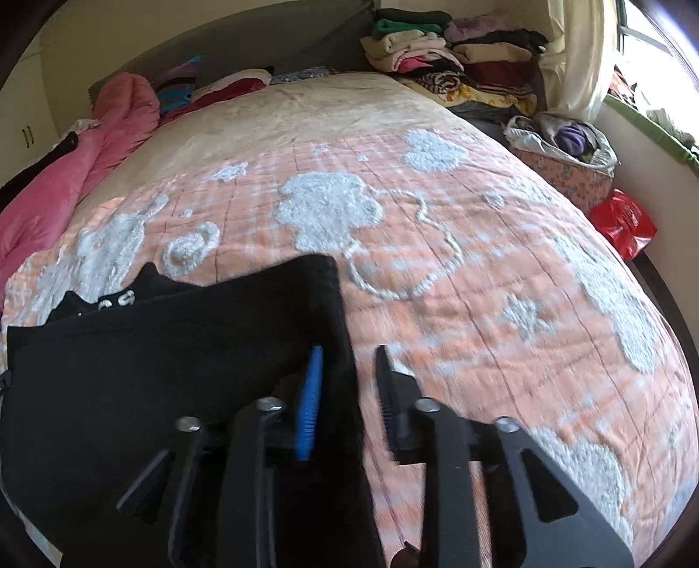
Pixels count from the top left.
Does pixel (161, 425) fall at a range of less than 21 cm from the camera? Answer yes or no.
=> Yes.
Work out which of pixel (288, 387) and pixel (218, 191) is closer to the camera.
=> Pixel (288, 387).
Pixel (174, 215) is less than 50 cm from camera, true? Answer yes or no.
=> Yes.
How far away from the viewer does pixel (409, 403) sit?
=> 7.9 cm.
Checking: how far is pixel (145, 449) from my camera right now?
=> 8.8 cm.
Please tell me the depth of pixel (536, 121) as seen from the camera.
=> 84.4 cm.
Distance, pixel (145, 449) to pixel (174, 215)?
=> 25.9 cm.
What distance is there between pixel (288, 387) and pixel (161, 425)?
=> 8.5 cm.
